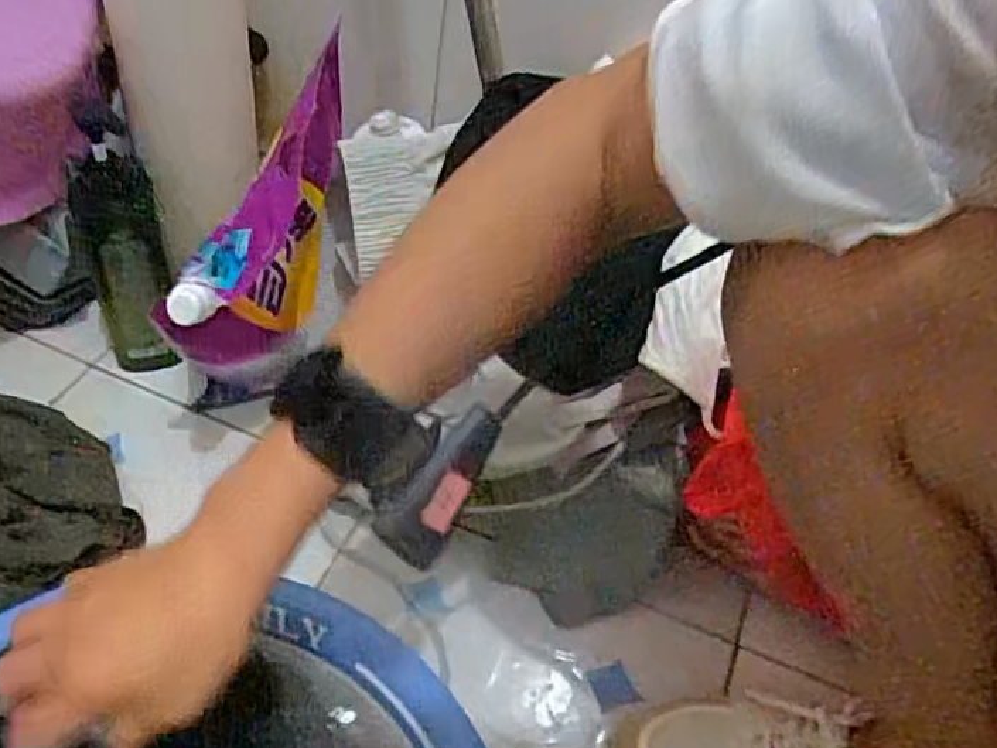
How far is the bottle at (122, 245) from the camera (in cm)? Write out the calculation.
Endpoints: (99, 145), (150, 372)
Actual size ~ 19.9 cm
Size in pixels = sqrt((150 - 99)**2 + (372 - 145)**2) = 233 px
Focal length ~ 810 px
Distance from the camera = focal length * actual size / size in pixels = 810 * 19.9 / 233 = 69.2 cm
